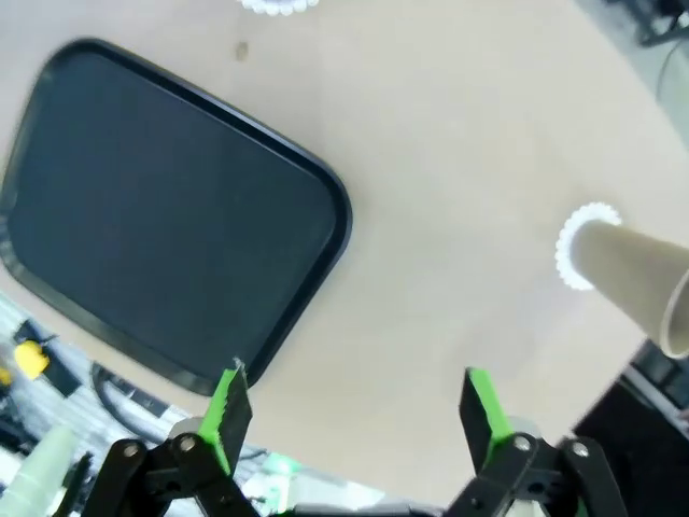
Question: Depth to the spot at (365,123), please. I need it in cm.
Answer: 30.8

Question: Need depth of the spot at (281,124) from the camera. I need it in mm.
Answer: 302

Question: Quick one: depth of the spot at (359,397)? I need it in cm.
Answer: 40.6

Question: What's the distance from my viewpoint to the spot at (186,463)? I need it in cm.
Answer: 8.6

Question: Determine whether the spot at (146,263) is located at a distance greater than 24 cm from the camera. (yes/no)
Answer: yes

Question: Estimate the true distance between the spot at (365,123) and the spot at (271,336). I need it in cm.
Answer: 21.3

